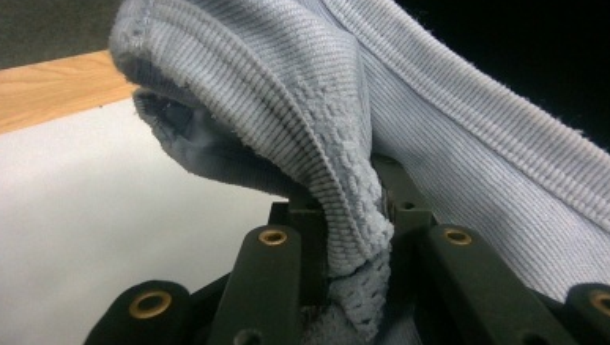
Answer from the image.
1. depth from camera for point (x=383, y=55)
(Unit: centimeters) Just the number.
9.7
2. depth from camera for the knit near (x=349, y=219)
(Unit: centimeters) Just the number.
8.1
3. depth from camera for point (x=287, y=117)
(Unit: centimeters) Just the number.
8.2
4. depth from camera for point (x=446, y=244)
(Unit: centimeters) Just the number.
7.1
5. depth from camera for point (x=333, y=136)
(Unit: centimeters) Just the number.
8.2
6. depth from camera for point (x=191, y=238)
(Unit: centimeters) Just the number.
26.8
